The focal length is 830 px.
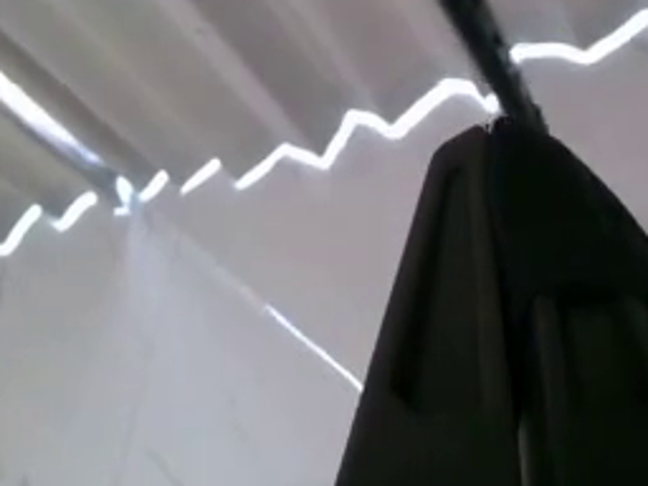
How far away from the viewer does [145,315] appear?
1.679 m

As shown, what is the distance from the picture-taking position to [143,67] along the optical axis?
1.547 meters

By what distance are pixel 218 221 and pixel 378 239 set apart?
0.381 meters

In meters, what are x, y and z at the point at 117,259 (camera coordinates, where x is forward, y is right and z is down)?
(1.797, -0.424, 0.030)

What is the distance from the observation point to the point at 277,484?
1345 millimetres

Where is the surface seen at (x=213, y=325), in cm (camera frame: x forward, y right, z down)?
(157.5, -19.7, 14.8)

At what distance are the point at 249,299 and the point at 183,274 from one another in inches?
7.39

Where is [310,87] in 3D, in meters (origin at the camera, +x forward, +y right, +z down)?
(1.567, -0.023, -0.298)

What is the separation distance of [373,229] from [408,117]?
0.236 meters

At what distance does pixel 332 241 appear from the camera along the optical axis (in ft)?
5.044

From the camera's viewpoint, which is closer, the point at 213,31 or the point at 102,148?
the point at 213,31

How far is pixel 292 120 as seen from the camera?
1.608 metres

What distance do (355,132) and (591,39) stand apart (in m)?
0.488

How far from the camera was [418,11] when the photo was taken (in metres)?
1.384

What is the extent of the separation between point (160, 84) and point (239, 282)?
400 millimetres

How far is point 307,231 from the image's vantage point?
5.180 ft

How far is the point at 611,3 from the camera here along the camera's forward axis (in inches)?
52.86

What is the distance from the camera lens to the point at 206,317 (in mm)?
1596

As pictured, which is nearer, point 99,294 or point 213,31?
point 213,31

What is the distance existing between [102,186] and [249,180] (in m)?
0.367
